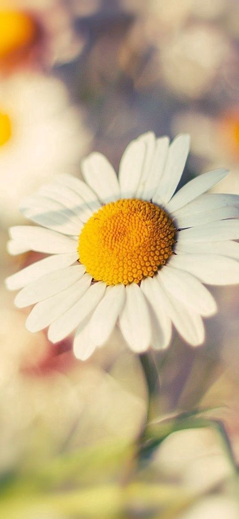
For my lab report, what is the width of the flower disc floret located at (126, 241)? Around 1.6 cm.
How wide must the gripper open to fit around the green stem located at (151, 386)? Around 0.2 cm.
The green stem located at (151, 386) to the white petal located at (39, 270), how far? Around 2.7 cm.
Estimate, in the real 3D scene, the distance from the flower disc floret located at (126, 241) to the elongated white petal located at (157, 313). Around 1.3 cm.
